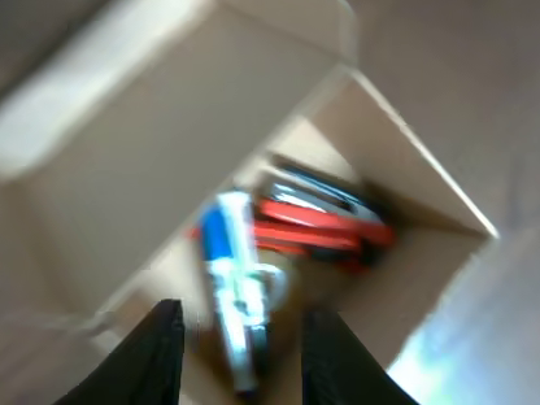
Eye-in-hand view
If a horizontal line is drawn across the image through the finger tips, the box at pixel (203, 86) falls above it.
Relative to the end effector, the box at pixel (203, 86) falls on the left.
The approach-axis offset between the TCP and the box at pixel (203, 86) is 193 mm.
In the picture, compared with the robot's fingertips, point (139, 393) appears lower.
